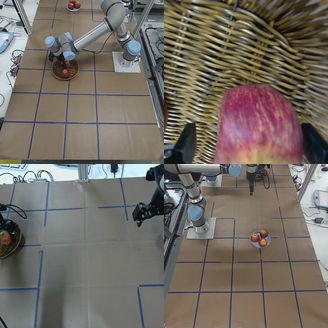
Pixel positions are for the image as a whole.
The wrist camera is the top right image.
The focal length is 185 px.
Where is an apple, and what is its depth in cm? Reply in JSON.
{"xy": [258, 124], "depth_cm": 11.0}
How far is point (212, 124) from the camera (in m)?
0.184
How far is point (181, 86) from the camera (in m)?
0.163
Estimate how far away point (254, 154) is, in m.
0.104
